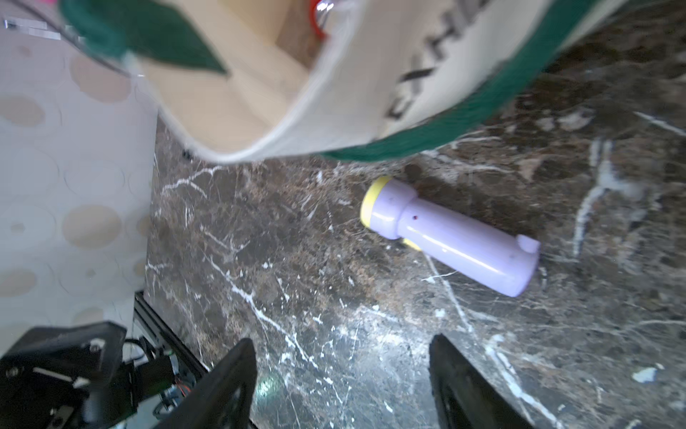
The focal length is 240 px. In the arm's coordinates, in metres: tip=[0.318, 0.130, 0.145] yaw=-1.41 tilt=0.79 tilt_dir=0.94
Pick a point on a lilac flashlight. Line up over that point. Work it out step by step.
Lilac flashlight: at (496, 258)
Going straight down, the gripper lands at: (436, 285)
Error right in the picture ≈ 0.047 m
Error up in the picture ≈ 0.028 m
Picture right, in the arm's axes = (cos(yaw), sin(yaw)) = (cos(-1.41), sin(-1.41)) = (0.160, -0.987)
Picture up, in the arm's axes = (-sin(yaw), cos(yaw)) = (0.987, 0.160)
Move = error right * picture right + error up * picture up = 0.047 * (0.160, -0.987) + 0.028 * (0.987, 0.160) = (0.035, -0.042) m
Goal = tip + move = (0.318, 0.130) + (0.035, -0.042) = (0.353, 0.088) m
Distance to move = sqrt(0.035^2 + (-0.042)^2) = 0.055 m
Lined up before the move (within 0.02 m)? 0.055 >= 0.02, so no
